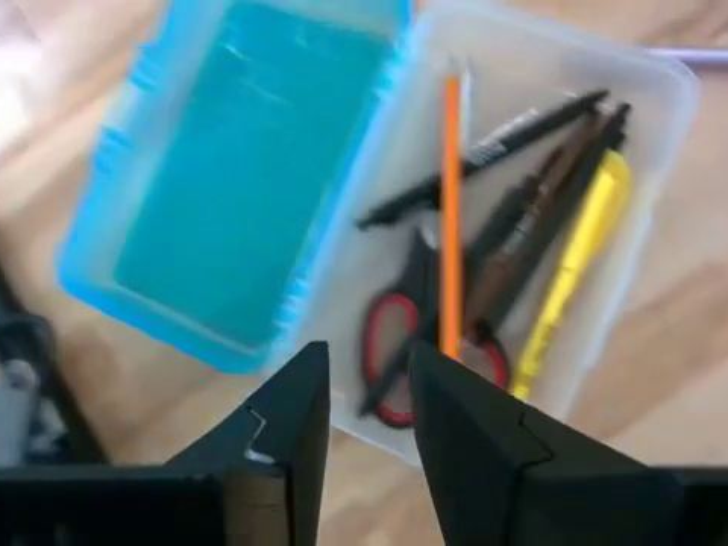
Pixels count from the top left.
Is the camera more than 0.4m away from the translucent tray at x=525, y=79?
nope

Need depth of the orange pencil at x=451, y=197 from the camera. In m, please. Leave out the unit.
0.265

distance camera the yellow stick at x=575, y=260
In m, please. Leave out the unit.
0.259

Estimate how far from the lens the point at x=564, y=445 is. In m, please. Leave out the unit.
0.065

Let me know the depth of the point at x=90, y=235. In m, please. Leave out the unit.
0.287

